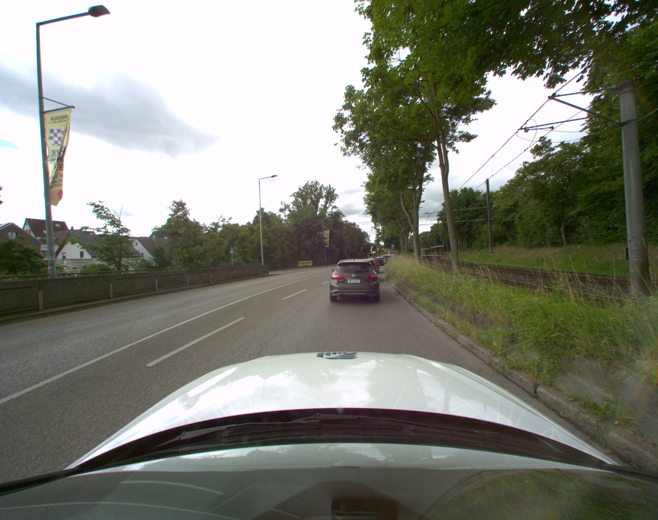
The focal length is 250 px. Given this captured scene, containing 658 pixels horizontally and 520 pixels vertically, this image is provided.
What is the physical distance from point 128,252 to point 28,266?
768cm

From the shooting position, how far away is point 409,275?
36.5ft

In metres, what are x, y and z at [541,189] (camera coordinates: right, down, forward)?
(18.34, -6.00, 21.69)

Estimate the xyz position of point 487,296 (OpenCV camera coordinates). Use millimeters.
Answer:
(2883, 696, 4622)

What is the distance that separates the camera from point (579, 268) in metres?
15.9

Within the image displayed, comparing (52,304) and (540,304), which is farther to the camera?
(52,304)

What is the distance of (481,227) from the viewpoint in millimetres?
42751

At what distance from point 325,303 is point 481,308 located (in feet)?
15.9

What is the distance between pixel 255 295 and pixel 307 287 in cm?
346

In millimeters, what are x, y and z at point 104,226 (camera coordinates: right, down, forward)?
(-17397, -2386, 18733)

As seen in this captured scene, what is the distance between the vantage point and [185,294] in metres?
11.3

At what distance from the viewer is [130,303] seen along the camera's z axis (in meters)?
9.24

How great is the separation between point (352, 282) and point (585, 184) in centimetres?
2421

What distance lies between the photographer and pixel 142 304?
354 inches

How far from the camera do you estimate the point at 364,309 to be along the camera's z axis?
7.42 metres

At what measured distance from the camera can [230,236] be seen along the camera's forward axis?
3428 centimetres

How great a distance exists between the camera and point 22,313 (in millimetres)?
6912

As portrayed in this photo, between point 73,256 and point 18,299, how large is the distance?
5416 cm

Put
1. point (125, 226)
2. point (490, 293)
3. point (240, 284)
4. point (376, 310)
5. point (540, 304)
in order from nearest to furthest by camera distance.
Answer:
point (540, 304)
point (490, 293)
point (376, 310)
point (240, 284)
point (125, 226)

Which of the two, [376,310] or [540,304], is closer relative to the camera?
[540,304]

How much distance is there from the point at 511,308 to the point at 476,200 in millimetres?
50002

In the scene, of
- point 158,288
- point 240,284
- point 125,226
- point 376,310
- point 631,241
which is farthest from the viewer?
point 125,226

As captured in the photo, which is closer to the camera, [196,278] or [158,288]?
[158,288]
